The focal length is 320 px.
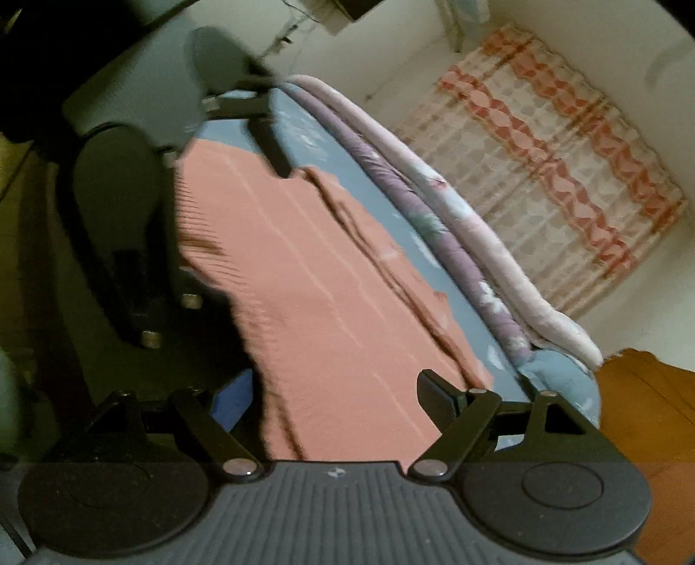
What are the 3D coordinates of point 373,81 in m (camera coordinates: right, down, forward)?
(0.316, -1.852, 2.292)

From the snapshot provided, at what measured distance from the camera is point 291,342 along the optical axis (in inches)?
8.54

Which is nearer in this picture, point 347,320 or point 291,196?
point 347,320

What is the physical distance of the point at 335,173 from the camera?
0.740 meters

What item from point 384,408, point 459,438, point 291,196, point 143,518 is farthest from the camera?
point 291,196

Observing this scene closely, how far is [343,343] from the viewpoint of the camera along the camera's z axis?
26.2 cm

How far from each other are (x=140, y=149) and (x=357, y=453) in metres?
0.202

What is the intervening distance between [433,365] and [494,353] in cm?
50.7

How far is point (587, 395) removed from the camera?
0.760 m

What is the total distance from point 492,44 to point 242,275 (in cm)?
330.8

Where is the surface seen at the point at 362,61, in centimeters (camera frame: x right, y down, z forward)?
(20.0, -184.8, 200.5)

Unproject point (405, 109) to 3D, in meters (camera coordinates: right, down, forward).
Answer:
(0.623, -1.703, 2.500)

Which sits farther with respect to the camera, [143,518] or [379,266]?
[379,266]

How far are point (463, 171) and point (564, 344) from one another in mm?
1917

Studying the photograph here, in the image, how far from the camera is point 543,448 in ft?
0.183

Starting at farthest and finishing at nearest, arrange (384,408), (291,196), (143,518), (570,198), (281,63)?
(570,198) > (281,63) > (291,196) > (384,408) > (143,518)

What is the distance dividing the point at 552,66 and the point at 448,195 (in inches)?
94.15

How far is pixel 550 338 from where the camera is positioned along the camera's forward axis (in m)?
0.906

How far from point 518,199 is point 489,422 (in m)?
2.645

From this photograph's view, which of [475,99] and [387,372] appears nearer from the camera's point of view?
[387,372]

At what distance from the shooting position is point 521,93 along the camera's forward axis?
1999mm

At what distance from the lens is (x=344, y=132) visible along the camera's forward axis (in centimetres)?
120.3

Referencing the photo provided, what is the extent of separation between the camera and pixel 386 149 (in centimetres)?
115.6
